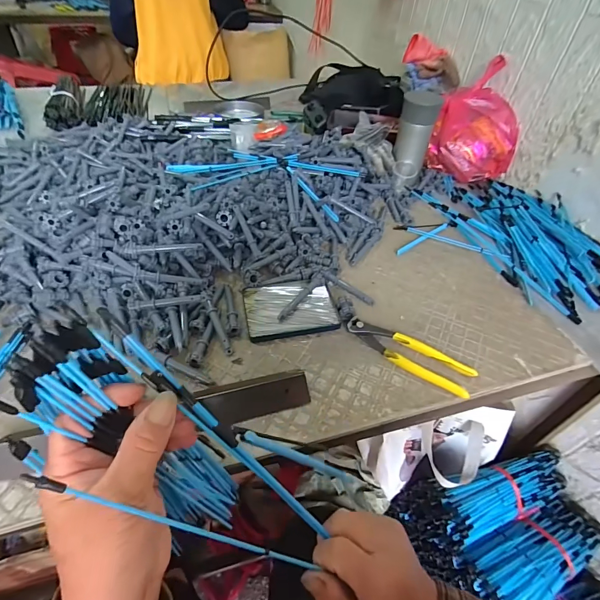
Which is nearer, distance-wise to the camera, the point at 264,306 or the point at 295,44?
the point at 264,306

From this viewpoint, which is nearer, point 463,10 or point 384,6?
point 463,10

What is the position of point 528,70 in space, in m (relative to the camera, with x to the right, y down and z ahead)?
(0.441, -0.443, 0.689)

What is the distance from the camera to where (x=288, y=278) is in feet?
1.792

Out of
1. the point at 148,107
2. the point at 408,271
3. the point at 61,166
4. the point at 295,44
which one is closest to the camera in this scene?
the point at 408,271

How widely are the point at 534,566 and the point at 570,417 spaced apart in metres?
0.283

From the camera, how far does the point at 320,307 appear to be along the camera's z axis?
1.704 ft

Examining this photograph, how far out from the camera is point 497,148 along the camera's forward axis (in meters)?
0.736

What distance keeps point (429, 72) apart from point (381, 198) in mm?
390

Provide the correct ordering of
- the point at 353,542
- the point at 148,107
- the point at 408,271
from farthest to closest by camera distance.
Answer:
the point at 148,107
the point at 408,271
the point at 353,542

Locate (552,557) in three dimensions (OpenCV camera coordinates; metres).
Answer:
(0.448, 0.458, 0.635)

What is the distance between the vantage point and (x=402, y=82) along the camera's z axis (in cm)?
95.3

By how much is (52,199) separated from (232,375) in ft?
1.381

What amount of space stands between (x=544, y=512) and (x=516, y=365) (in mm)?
452

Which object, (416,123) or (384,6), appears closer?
(416,123)

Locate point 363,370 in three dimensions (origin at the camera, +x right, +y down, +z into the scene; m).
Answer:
(0.080, 0.089, 0.452)

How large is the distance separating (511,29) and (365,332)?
0.697m

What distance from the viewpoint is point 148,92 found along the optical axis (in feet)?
3.550

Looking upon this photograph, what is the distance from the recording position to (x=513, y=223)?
627 mm

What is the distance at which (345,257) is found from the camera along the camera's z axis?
59.4 cm

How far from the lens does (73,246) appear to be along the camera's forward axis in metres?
0.529

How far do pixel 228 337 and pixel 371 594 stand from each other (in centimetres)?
30.5

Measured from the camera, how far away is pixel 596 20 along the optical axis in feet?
1.848
